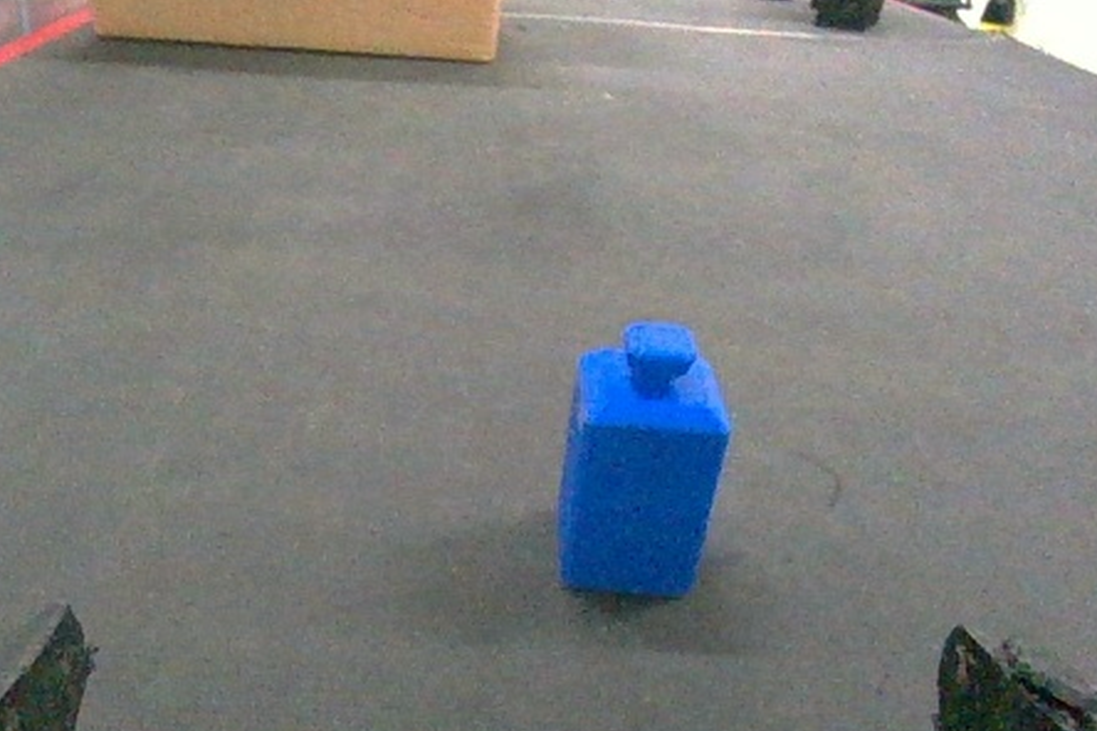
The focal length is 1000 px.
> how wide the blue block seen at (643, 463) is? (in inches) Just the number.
2.0
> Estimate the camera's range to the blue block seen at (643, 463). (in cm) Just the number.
31.5
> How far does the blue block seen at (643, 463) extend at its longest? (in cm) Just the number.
9.3
